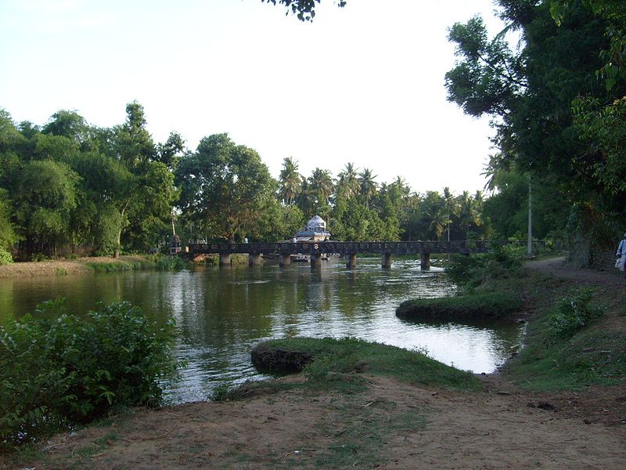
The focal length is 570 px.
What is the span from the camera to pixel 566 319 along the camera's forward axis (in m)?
14.1

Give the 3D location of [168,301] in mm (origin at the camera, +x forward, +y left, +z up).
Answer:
(29453, 7513, -3482)

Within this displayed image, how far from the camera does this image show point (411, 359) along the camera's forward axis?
11.6 m

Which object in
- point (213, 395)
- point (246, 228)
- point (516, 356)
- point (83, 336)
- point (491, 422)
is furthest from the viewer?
point (246, 228)

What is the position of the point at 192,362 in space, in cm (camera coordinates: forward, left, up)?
(1520, 325, -342)

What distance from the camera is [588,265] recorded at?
27.0 meters

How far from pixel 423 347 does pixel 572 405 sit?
859 cm

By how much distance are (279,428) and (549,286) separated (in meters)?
18.3

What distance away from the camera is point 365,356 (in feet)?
39.7

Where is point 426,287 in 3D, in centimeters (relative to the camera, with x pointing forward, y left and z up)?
(3553, -710, -332)

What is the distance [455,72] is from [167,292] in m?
21.2

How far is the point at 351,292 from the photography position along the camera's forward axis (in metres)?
33.9

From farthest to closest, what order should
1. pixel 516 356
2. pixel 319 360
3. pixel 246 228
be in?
pixel 246 228 > pixel 516 356 > pixel 319 360

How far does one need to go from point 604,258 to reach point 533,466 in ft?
76.6

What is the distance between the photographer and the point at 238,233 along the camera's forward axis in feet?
255

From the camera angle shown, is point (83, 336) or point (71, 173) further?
point (71, 173)

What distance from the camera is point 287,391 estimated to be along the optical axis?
357 inches

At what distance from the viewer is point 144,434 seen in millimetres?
6594

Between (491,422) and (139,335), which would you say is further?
(139,335)

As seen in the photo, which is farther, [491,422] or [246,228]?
[246,228]

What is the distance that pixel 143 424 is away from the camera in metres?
7.02

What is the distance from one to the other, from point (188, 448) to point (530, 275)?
2246 centimetres

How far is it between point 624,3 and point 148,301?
26.9 m
